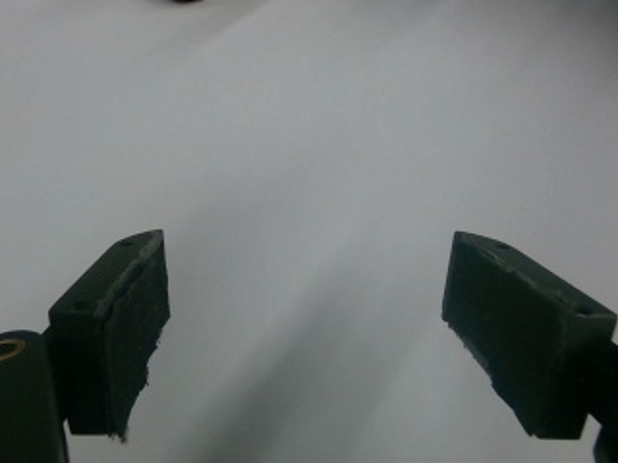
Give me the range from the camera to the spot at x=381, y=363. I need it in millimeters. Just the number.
165
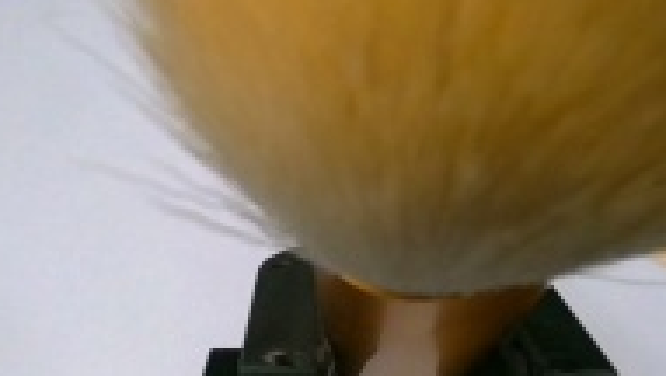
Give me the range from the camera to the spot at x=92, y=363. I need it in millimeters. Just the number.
369
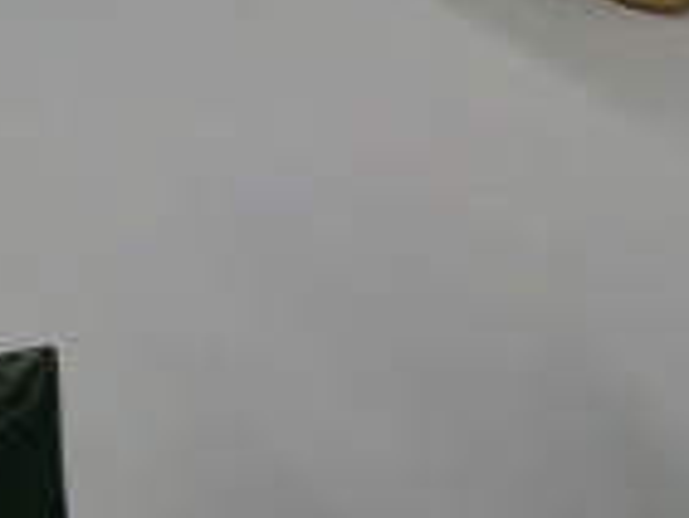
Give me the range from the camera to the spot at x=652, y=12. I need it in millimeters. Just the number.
254
